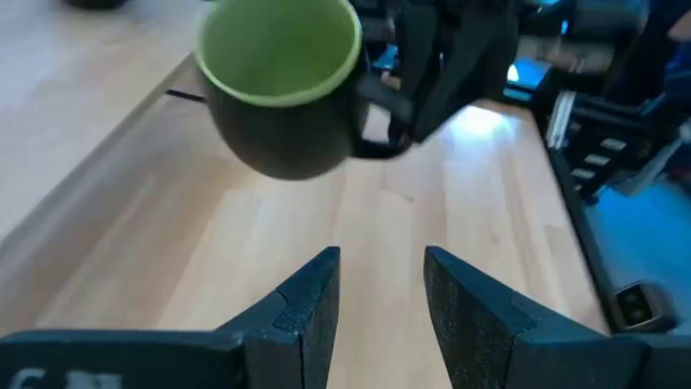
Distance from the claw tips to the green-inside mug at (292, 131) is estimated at 9.7 cm.
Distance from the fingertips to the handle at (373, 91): 10.9 cm.
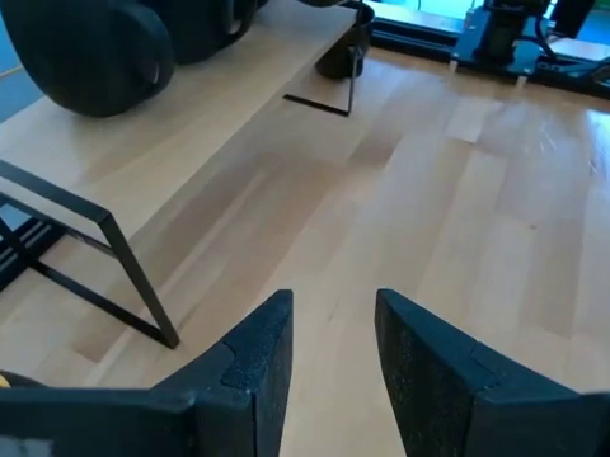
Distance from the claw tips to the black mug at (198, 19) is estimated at 34.5 cm.
